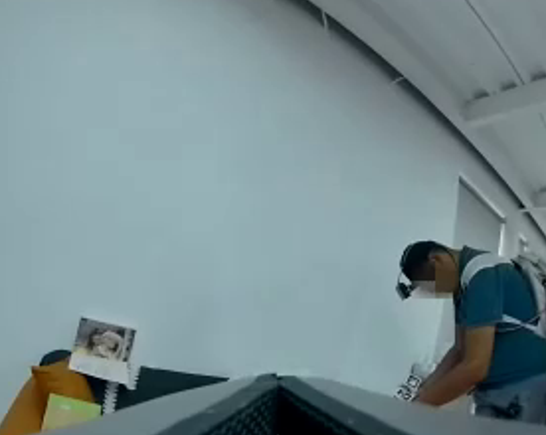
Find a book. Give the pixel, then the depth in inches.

(68, 410), 27 in

